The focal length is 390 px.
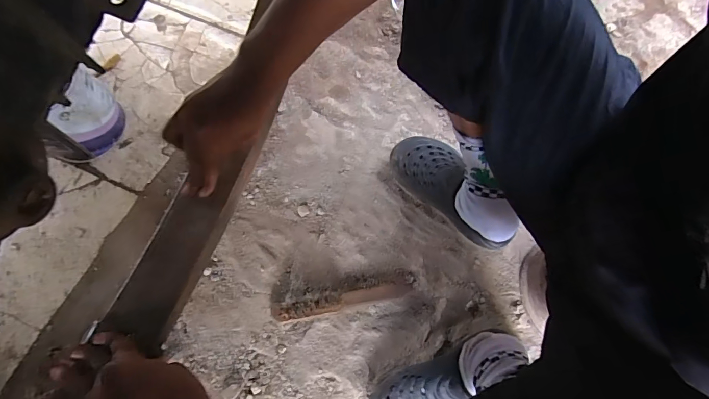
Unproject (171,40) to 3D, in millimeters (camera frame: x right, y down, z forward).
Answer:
(-398, -347, 855)

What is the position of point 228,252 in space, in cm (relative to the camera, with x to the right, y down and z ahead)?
(-22.0, 9.2, 68.9)

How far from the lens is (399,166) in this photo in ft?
2.376

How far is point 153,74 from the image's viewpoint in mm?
820

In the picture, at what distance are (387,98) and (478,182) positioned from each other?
296mm

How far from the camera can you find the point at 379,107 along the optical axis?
0.800 meters

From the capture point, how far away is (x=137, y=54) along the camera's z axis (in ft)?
2.746

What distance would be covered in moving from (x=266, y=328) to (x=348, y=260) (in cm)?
17.9

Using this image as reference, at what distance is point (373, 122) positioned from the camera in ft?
2.588

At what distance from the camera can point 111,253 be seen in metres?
0.680

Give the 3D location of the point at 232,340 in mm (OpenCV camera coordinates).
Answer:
(-199, 230, 644)

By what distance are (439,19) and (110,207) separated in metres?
0.646

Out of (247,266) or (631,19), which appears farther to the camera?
(631,19)

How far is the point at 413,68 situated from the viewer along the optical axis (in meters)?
0.505

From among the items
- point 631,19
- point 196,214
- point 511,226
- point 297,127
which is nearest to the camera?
point 196,214

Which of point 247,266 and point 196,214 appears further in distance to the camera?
point 247,266

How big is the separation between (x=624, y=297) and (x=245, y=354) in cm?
53.3

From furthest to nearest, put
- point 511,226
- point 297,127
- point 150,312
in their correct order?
1. point 297,127
2. point 511,226
3. point 150,312

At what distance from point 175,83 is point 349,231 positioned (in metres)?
0.480

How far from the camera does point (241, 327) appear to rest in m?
0.651

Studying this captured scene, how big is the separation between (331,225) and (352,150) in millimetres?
157

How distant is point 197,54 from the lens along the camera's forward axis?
0.841 meters

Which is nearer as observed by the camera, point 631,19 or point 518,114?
point 518,114
